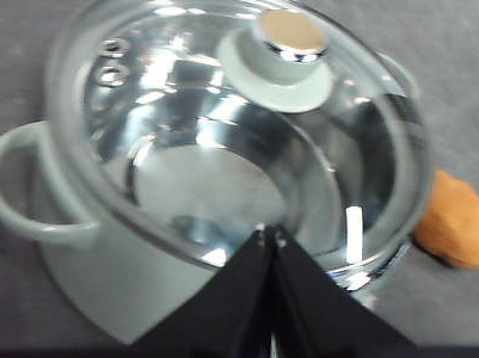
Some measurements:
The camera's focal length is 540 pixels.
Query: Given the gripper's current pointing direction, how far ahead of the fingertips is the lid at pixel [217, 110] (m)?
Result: approx. 0.288 m
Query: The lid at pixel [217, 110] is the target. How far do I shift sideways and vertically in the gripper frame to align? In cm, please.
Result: left: 4.1 cm and down: 5.8 cm
